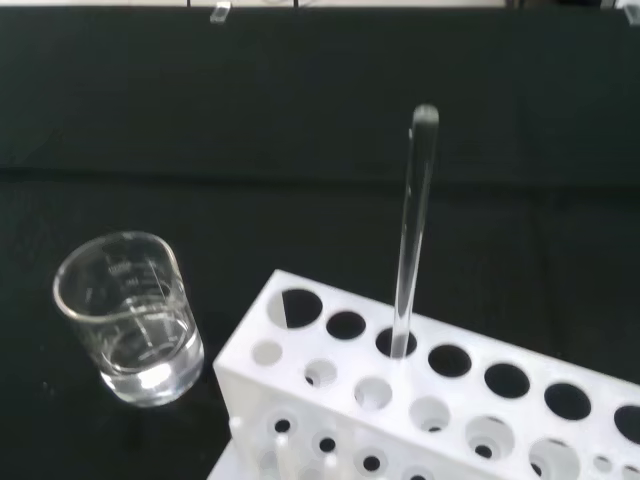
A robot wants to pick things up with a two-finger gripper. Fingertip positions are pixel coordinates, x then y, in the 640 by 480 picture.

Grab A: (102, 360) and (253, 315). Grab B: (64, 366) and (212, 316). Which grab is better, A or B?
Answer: B

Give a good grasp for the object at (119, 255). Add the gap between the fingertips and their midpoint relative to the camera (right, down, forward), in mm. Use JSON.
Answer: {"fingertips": [[53, 336], [198, 272]], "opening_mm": 89, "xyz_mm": [-117, 38, 369]}

